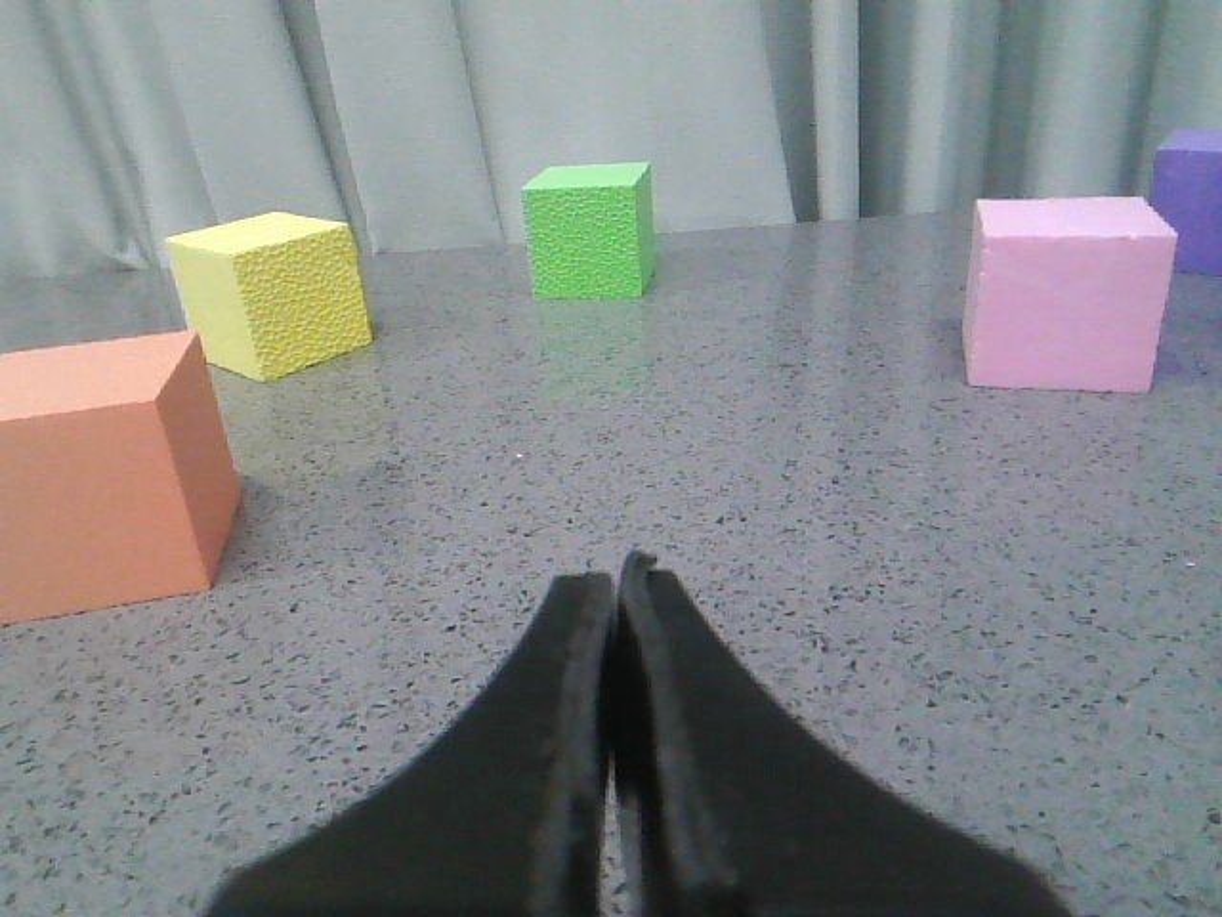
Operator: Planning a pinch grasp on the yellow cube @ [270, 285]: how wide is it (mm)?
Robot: 84
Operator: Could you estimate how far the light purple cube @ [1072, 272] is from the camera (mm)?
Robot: 338
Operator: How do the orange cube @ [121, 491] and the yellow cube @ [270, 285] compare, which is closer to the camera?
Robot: orange cube
